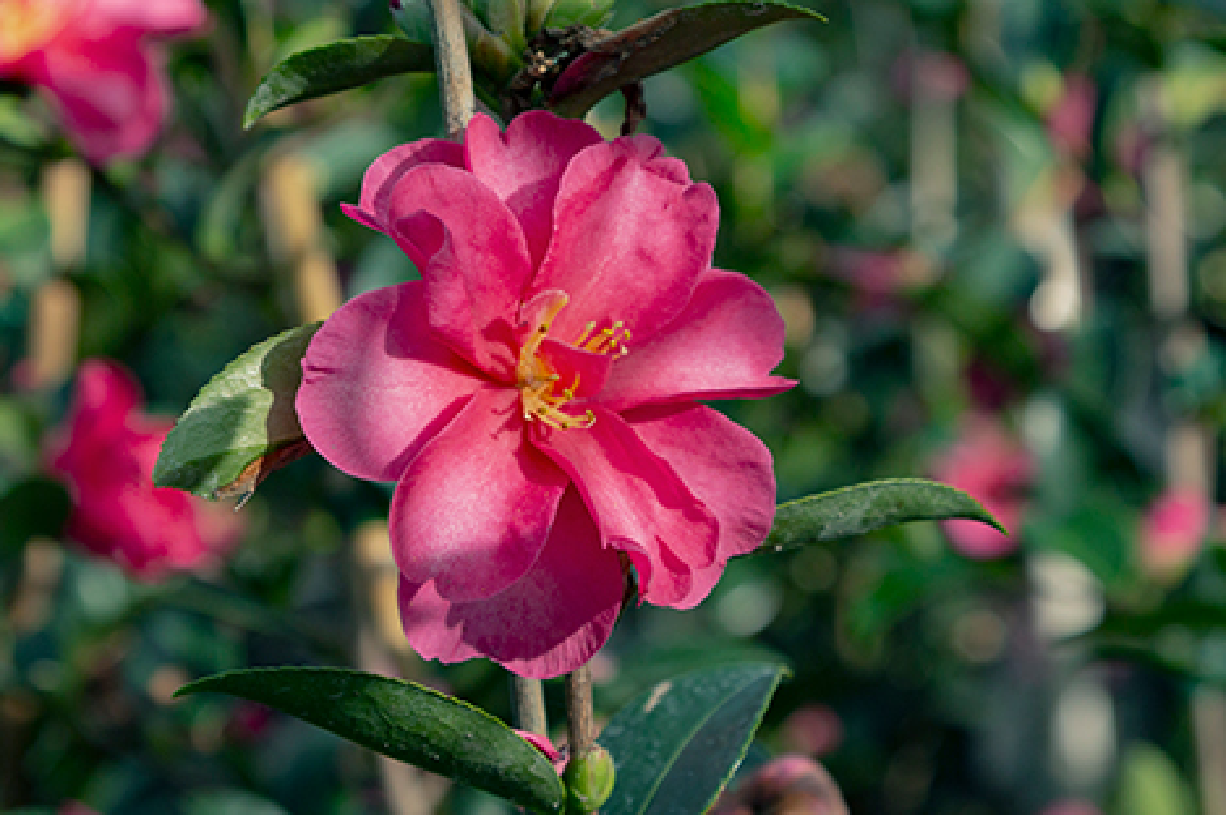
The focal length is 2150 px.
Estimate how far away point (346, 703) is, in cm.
33.3
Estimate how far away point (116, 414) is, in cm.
58.9
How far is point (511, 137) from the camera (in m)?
0.34
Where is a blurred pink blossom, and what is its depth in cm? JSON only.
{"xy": [14, 19], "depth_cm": 56.5}
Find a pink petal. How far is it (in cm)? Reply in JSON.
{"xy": [529, 607], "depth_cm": 33.5}
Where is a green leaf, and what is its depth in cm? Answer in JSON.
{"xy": [406, 727], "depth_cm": 33.4}
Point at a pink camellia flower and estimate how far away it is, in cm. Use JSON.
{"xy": [547, 387], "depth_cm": 34.8}
